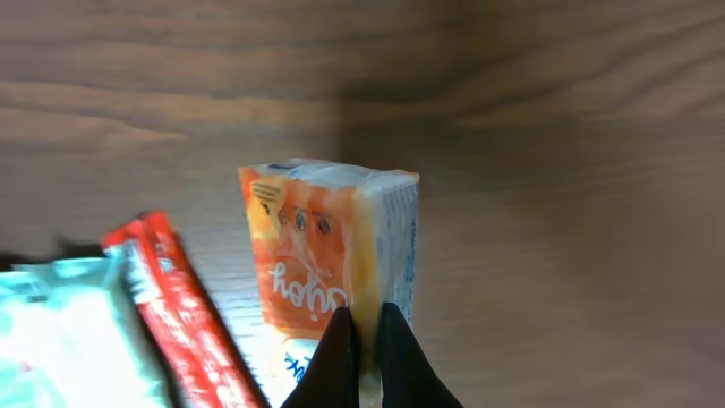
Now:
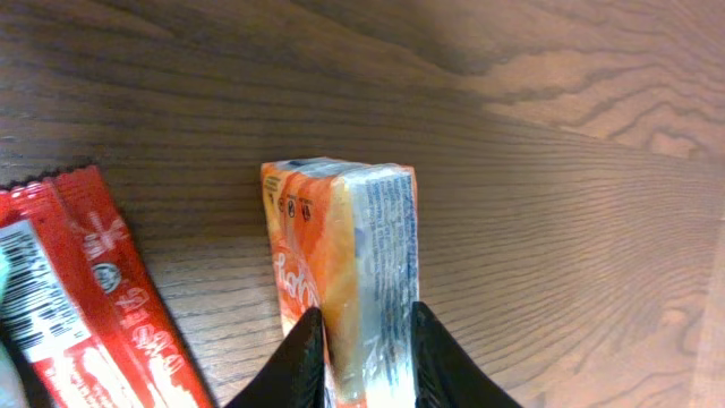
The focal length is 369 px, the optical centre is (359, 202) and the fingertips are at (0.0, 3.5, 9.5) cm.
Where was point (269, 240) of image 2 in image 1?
[252, 250]
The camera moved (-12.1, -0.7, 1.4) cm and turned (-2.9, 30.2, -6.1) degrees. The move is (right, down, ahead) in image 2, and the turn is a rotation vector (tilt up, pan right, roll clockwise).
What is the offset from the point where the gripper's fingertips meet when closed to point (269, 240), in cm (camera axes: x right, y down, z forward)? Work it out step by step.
Match in image 1: (252, 250)
Lens distortion: small
With the camera's turn undone = (252, 250) rotated by (2.9, -30.2, 6.1) degrees = (-32, 216)
Disparity in x = -32 - 269 = -301 px
Pixels from centre = -32 - 359 = -391 px
Depth = (focal length * move right - pixels from centre * move ahead) / disparity = (369 * (-12.1) - (-391) * 1.4) / (-301) = (-4464.9 - (-547.4)) / (-301) = -3917.5 / (-301) = 13.0 cm
Right of the camera = (x - centre x) * depth / focal length = (269 - 359) * 13.0 / 369 = -3.2 cm
Down from the camera = (y - centre y) * depth / focal length = (240 - 202) * 13.0 / 369 = 1.3 cm
Offset = (right, down, depth) - fingertips = (-3.2, 1.3, 13.0) - (0.0, 3.5, 9.5) = (-3.2, -2.2, 3.5) cm
Would closing now pinch that exact spot? no
